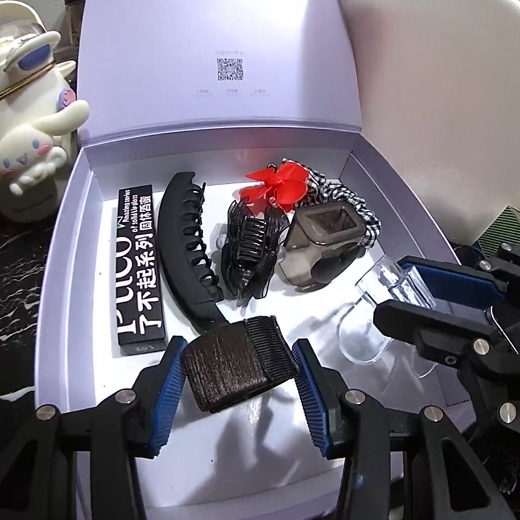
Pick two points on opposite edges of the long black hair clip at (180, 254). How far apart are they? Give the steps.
Actual size ~ 2.8 cm
Edges: (159, 259), (205, 250)
Size in pixels = sqrt((205 - 159)**2 + (259 - 250)**2) = 47 px
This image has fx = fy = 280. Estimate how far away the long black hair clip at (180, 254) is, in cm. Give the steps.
Distance from the camera = focal length * actual size / size in pixels = 280 * 2.8 / 47 = 16.7 cm
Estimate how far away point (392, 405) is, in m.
0.136
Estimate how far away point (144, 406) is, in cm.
7.4
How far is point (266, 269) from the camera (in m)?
0.153
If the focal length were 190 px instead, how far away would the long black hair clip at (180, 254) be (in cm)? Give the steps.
Distance from the camera = focal length * actual size / size in pixels = 190 * 2.8 / 47 = 11.3 cm
